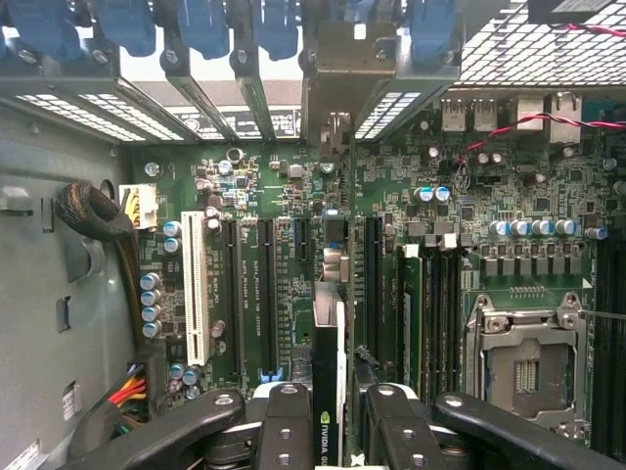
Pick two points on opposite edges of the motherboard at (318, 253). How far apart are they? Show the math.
Real size ≈ 27.6 cm
Endpoints: (140, 238), (597, 277)
Size in the image = √((597 − 140)² + (277 − 238)²) = 459 px
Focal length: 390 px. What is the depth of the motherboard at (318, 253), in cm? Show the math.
Distance = focal length × real size / size in the image = 390 × 27.6 / 459 = 23.5 cm
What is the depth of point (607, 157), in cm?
23.0
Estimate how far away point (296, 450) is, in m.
0.077
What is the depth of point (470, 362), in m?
0.232
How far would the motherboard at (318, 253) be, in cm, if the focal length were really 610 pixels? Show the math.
Distance = focal length × real size / size in the image = 610 × 27.6 / 459 = 36.7 cm
